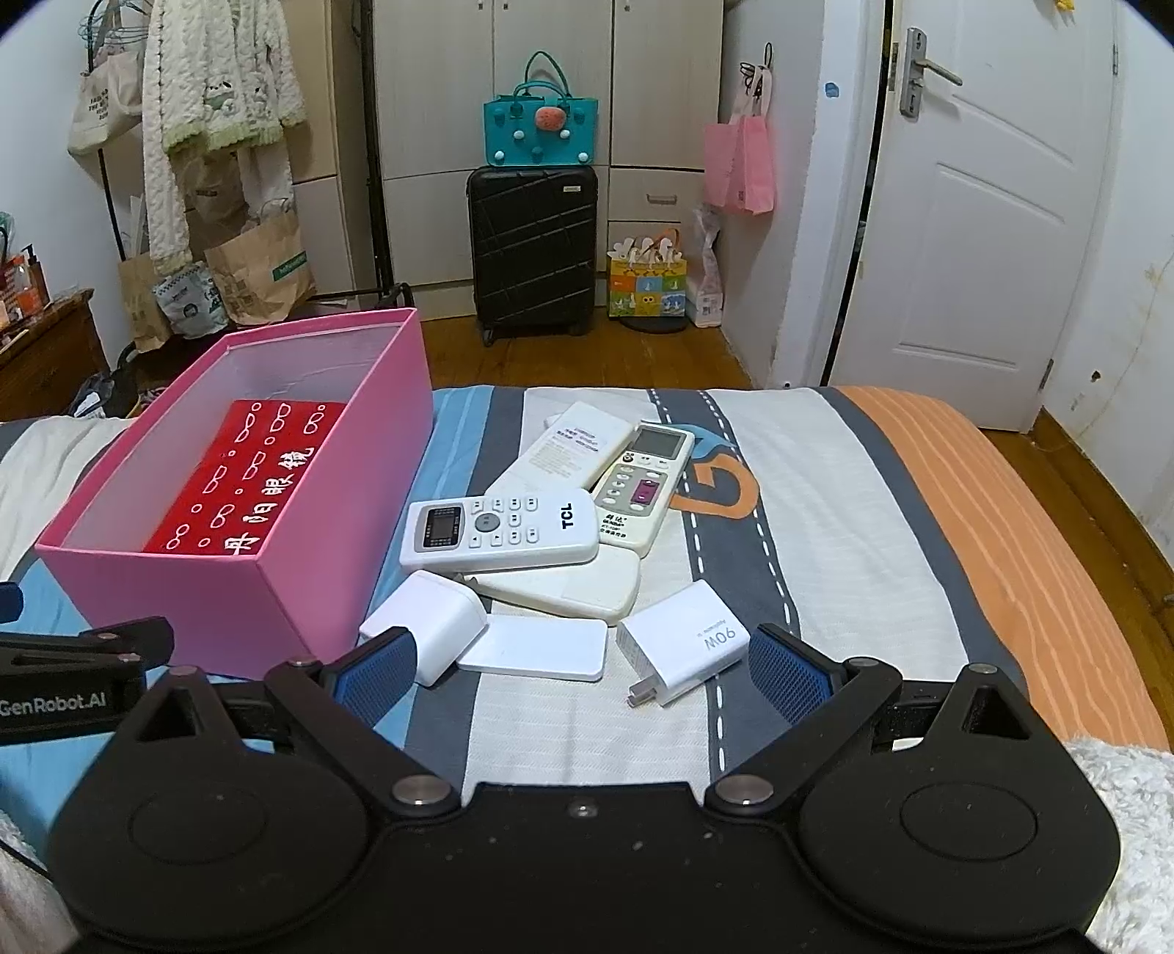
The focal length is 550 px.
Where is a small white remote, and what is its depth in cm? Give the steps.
Position in the image: (552, 528)
Endpoints: (402, 541), (597, 523)
Size in pixels = sqrt((597 - 402)^2 + (541 - 523)^2) = 196 px
Physical size: about 11.9 cm
Depth = focal length * physical size / size in pixels = 550 * 11.9 / 196 = 33.4 cm
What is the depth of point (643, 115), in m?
1.339
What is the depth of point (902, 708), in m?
0.077
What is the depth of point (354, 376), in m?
0.439
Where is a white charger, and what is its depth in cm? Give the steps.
Position in the image: (687, 637)
Endpoints: (633, 668), (732, 611)
Size in pixels = sqrt((732 - 633)^2 + (668 - 611)^2) = 114 px
Physical size: about 6.1 cm
Depth = focal length * physical size / size in pixels = 550 * 6.1 / 114 = 29.4 cm
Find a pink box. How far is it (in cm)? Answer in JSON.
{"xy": [242, 614], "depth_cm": 21.9}
